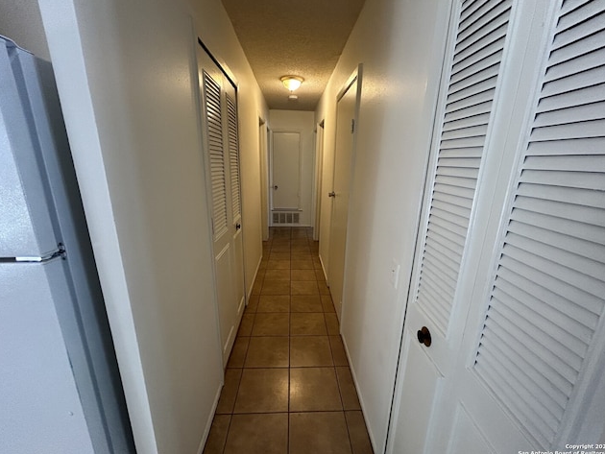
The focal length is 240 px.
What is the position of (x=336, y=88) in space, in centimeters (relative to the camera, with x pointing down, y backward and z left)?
(-146, -254, -36)

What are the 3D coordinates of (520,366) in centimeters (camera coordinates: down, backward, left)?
(28, -49, -45)

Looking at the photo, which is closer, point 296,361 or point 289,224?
point 296,361

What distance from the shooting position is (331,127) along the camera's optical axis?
2.78 metres

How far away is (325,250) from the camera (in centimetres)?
330

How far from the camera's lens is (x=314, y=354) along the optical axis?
1.89 meters

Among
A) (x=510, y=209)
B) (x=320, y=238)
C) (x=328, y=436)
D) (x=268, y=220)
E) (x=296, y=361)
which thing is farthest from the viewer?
(x=268, y=220)

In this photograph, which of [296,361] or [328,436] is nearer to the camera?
[328,436]

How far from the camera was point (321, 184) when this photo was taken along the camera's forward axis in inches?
151

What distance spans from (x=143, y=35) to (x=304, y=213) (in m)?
4.61

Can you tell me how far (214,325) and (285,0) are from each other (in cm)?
209

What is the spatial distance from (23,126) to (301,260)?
129 inches

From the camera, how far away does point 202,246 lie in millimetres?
1271

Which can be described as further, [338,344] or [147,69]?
[338,344]

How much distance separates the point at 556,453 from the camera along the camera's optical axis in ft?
1.38

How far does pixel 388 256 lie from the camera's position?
112cm

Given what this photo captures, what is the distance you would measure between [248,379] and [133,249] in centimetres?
139

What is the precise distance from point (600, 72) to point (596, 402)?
507mm

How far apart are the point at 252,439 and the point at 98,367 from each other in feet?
3.28

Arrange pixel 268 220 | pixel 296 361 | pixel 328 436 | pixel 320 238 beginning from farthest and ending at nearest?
pixel 268 220 → pixel 320 238 → pixel 296 361 → pixel 328 436

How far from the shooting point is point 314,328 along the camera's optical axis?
219cm

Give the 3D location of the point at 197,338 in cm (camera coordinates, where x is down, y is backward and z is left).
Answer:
(55, -120, 52)

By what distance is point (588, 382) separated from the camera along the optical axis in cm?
37
